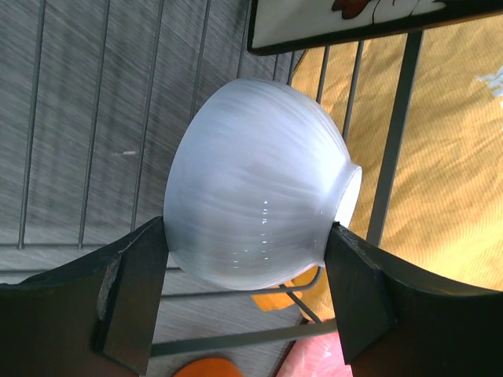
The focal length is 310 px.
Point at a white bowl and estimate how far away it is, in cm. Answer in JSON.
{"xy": [255, 184], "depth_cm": 12.0}
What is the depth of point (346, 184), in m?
0.134
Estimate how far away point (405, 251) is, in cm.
20.5
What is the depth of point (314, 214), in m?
0.128
